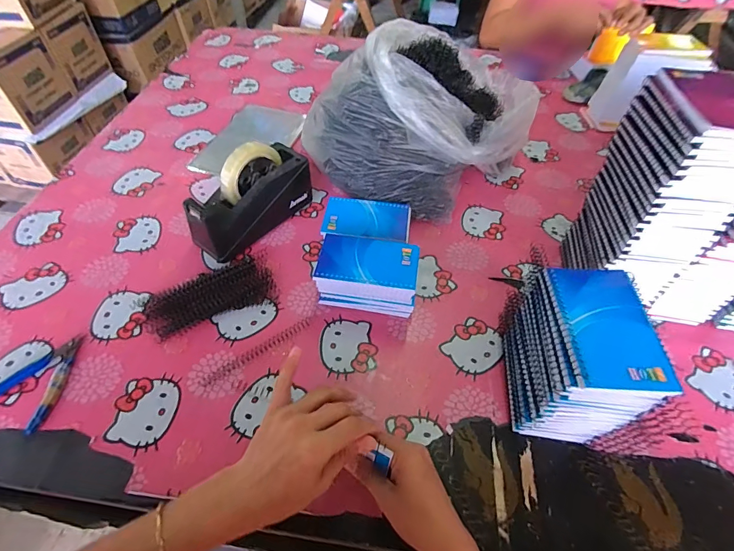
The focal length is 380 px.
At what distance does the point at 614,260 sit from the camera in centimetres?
47.4

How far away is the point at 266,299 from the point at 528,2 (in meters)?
1.14

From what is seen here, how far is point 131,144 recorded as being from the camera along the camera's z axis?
814 millimetres

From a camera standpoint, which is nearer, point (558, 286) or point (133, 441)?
point (558, 286)

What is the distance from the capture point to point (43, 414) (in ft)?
1.47

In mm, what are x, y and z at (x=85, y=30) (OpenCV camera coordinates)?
(-1428, -1242, 1934)

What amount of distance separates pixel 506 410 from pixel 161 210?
64.3cm

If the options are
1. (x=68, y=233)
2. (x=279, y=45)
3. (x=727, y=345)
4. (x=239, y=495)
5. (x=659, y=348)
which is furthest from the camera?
(x=279, y=45)

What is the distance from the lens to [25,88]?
1.66 m

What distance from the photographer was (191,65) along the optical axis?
105.8cm

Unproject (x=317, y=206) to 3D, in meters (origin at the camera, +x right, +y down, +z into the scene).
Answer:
(-0.091, -0.125, 0.695)

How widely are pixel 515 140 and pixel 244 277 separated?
534 mm

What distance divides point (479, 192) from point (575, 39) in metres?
0.68

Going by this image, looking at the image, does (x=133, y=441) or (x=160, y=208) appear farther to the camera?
(x=160, y=208)

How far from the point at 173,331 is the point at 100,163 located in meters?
0.47

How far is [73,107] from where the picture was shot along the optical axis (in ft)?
6.19

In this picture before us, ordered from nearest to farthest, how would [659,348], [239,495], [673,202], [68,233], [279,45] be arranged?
1. [239,495]
2. [659,348]
3. [673,202]
4. [68,233]
5. [279,45]

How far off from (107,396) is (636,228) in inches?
26.07

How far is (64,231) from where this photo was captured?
2.126ft

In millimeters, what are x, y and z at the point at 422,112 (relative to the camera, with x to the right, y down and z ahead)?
(83, -244, 572)

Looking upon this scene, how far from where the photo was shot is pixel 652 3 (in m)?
1.79

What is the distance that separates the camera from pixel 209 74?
1.02 m
